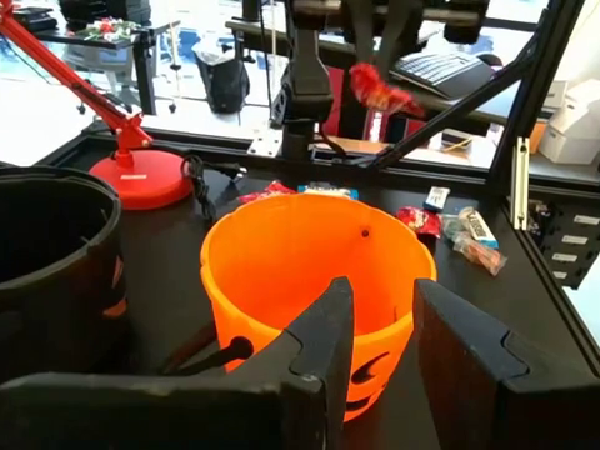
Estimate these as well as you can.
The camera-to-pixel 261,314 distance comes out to 39.1cm.
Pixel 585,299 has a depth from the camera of 170.5cm.
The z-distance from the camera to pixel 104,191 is 36.8cm.
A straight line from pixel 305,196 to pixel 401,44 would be 16.0cm long.
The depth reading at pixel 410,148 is 67.1cm.
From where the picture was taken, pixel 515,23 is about 294.6cm away.
